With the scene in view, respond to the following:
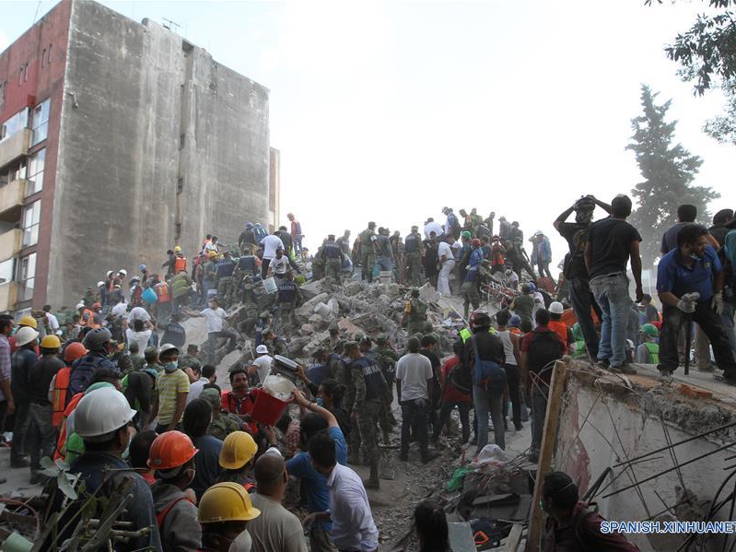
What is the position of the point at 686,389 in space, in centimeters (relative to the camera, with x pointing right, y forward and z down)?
(236, 410, 84)

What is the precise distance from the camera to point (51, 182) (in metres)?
27.1

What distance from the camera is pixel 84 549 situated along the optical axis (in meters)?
2.00

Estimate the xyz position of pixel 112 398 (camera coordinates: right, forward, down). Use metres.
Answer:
(-1.36, 2.99, 0.65)

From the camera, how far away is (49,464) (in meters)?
2.31

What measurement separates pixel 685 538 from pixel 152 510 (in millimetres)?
3190

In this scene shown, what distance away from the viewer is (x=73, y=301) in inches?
1062

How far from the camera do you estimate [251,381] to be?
8893 millimetres

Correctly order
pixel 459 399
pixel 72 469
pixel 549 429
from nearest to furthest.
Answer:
pixel 72 469 → pixel 549 429 → pixel 459 399

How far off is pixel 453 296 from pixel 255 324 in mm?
5790

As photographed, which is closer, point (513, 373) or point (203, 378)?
point (203, 378)

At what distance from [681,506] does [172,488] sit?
315 cm

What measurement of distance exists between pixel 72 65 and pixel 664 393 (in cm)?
3107

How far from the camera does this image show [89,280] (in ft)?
90.6

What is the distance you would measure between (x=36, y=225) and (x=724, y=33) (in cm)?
2890

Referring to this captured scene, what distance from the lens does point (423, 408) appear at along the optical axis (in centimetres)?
845

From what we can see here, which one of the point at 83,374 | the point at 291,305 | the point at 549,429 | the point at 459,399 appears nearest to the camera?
the point at 549,429

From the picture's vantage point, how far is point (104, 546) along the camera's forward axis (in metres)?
2.26

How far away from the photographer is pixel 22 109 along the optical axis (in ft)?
97.1

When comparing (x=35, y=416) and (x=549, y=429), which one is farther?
(x=35, y=416)

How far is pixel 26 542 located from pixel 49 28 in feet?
111

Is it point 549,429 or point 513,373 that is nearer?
point 549,429

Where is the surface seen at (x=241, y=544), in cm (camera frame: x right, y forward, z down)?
(-62, 274, 131)
